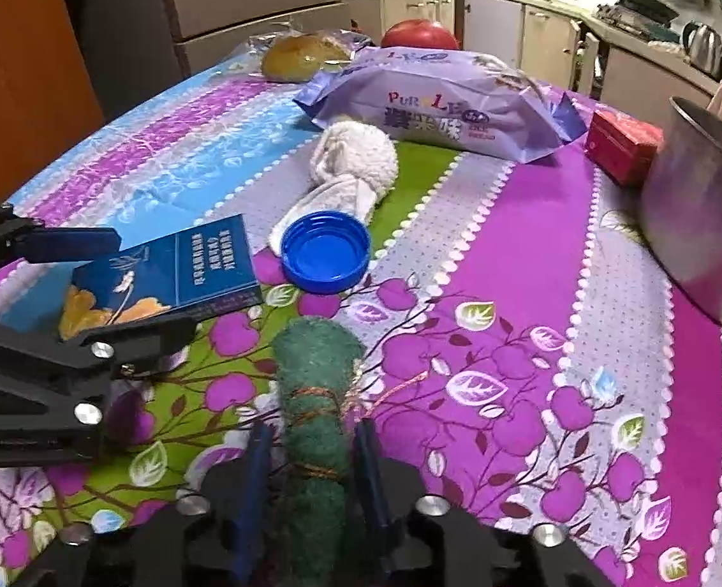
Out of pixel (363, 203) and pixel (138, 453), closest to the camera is pixel (138, 453).
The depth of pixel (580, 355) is 0.15 m.
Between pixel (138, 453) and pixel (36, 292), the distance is 0.14 m.
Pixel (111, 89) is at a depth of 0.73 m.
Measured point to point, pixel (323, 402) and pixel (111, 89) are 1.02 m apart.
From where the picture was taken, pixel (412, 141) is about 0.26 m away.
